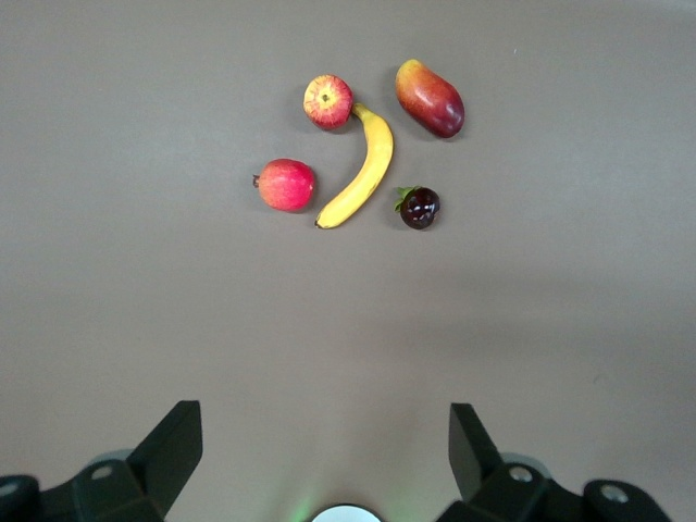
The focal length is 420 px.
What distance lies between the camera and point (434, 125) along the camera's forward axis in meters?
0.589

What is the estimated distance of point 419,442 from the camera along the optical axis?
708 mm

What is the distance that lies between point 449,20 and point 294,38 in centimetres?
22.9

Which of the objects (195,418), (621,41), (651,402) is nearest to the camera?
(195,418)

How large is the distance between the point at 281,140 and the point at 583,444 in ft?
2.289

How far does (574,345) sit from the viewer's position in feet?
2.206

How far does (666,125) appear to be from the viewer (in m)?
0.618

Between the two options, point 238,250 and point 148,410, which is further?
point 148,410

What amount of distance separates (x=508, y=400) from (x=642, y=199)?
14.79 inches

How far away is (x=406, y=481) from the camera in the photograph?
2.363ft

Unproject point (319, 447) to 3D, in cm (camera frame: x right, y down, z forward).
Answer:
(-5.5, 31.0, 71.7)

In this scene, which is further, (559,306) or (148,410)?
(148,410)

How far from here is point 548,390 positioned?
686mm

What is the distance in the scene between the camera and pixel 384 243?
661 mm

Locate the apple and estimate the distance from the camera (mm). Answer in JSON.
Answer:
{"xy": [328, 102], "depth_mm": 572}

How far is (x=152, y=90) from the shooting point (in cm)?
63.8

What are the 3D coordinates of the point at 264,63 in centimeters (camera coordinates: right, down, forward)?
(-13.0, -30.2, 62.7)

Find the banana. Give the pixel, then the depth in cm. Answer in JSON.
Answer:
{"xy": [362, 170], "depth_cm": 61.4}

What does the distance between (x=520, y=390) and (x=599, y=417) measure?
0.459 ft
